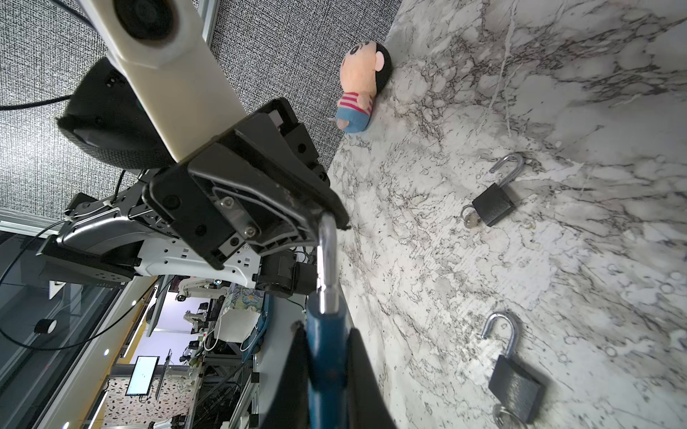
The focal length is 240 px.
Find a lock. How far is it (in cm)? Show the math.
Location: (492, 204)
Edge pixels: (484, 222), (520, 154)
Size in the image = √((520 - 484)² + (222 - 154)²) = 77 px
Real size ≈ 7.0 cm
Distance from the camera = focal length × real size / size in the image = 240 × 7.0 / 77 = 21.8 cm
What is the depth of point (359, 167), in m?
0.528
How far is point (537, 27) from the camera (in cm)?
25.1
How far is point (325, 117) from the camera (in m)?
0.702
